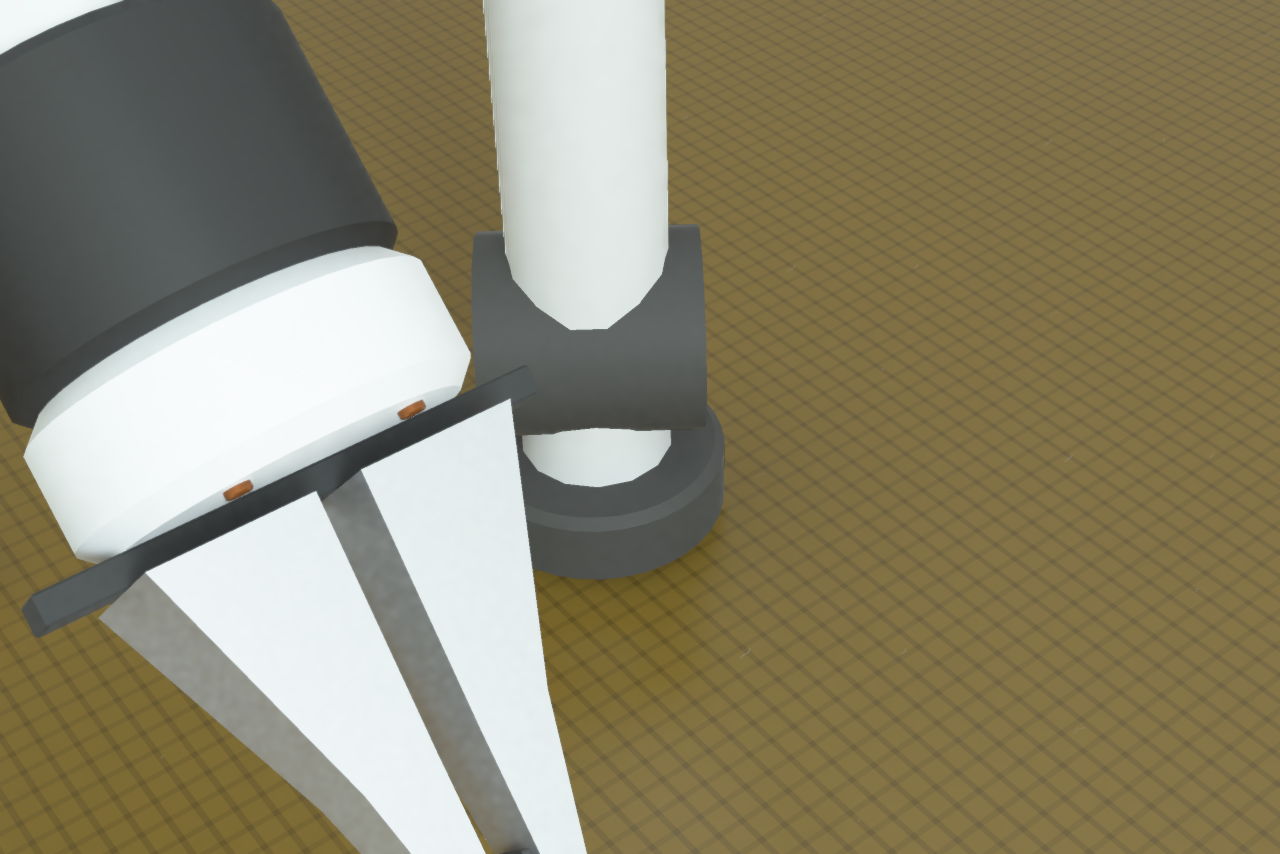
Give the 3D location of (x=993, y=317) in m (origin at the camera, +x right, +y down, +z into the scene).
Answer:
(0.171, -0.053, 0.905)

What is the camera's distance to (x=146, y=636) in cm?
31.7

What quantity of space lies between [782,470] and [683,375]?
121 millimetres

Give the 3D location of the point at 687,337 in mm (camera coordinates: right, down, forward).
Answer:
(18, -34, 715)

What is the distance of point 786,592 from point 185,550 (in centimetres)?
47.8

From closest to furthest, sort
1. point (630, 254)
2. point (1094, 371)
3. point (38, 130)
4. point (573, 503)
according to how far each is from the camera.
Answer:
point (38, 130) → point (630, 254) → point (573, 503) → point (1094, 371)

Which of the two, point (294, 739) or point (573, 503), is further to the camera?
point (573, 503)

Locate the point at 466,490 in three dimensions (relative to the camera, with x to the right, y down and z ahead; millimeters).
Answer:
(-30, 11, 324)

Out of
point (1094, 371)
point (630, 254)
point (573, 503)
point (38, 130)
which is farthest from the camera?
point (1094, 371)

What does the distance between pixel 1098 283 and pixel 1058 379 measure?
0.081 m

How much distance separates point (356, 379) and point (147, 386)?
0.032 m

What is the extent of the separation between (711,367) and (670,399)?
157 millimetres

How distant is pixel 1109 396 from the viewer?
0.858 metres

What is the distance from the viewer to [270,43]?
31.7 centimetres

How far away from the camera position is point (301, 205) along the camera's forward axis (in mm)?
305

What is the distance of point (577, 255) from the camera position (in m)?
0.691

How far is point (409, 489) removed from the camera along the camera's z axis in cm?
31.9

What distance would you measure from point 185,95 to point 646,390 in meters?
0.431

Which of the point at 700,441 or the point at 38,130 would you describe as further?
the point at 700,441

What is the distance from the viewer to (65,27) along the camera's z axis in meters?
0.297

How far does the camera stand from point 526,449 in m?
0.781

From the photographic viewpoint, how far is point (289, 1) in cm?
117.1

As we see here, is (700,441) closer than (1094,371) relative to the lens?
Yes
